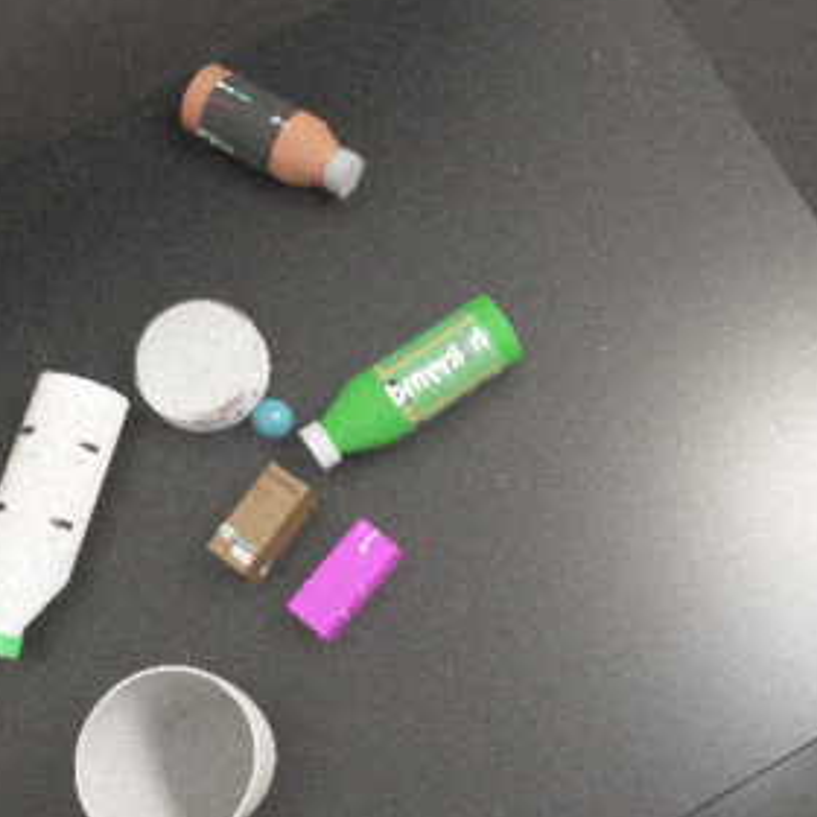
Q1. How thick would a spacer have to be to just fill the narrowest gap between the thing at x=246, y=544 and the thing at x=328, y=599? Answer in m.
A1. 0.031

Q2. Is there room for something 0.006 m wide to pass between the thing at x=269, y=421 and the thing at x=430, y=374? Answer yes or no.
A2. yes

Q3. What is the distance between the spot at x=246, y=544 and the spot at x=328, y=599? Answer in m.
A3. 0.061

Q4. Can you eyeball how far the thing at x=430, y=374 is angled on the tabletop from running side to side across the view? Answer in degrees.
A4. 34

